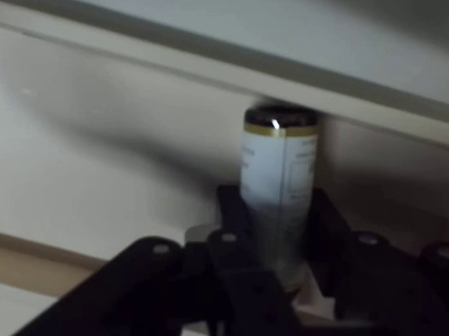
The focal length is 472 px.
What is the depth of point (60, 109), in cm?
16.7
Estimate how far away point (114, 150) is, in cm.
17.0
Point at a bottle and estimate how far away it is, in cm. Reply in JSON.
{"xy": [279, 170], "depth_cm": 14.7}
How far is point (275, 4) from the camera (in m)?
0.161
